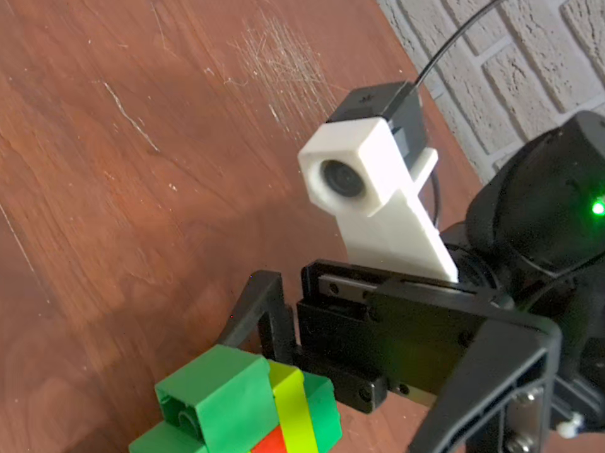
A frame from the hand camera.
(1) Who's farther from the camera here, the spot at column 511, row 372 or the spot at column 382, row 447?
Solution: spot at column 382, row 447
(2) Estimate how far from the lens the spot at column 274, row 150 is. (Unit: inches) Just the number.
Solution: 14.0
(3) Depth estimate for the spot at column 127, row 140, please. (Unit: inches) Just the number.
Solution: 10.1
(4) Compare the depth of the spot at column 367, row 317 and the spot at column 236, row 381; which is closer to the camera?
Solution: spot at column 236, row 381
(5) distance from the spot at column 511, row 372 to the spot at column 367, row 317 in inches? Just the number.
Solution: 2.4
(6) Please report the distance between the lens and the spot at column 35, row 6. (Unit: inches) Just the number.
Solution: 9.7
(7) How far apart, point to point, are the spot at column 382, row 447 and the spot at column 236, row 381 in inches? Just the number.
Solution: 7.1
